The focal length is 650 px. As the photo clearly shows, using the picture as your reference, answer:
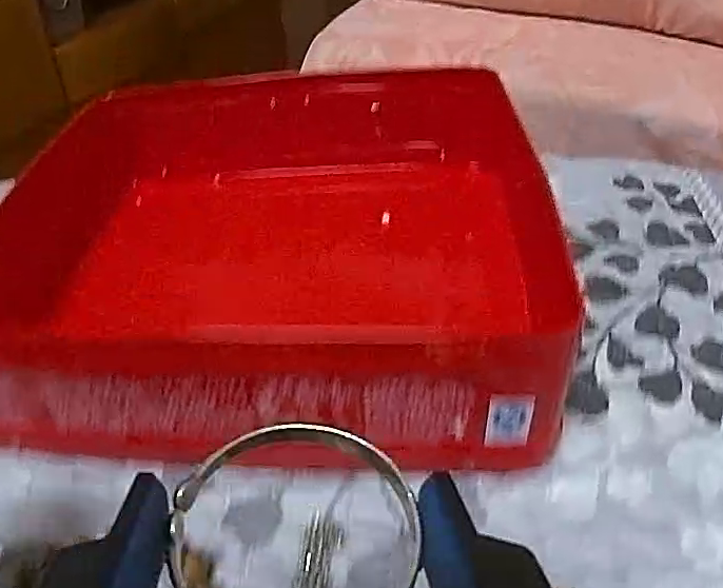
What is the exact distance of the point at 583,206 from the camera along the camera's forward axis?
0.354m

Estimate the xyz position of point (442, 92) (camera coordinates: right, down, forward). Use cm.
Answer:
(4.8, -11.7, 36.2)

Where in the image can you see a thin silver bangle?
[295, 549]

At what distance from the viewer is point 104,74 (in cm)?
180.6

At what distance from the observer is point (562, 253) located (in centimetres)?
21.6

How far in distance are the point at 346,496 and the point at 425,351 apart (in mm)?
69

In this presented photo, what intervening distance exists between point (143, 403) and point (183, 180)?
8.98 inches

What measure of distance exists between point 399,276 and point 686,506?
0.172 meters

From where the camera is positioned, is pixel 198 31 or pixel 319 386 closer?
pixel 319 386

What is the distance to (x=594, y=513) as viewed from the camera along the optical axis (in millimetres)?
206

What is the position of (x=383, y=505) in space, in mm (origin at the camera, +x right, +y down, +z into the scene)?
(8, 73, 217)

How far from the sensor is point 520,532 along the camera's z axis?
204 millimetres

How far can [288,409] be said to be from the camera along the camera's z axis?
0.205 meters

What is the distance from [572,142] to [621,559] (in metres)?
0.571

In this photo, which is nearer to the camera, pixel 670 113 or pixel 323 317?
pixel 323 317

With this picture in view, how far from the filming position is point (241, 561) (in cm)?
20.1

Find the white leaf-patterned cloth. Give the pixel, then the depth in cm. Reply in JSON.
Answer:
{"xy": [714, 485], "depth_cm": 20.9}

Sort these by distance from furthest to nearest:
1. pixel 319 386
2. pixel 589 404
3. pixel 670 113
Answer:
pixel 670 113 → pixel 589 404 → pixel 319 386

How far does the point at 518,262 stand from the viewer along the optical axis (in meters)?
0.319
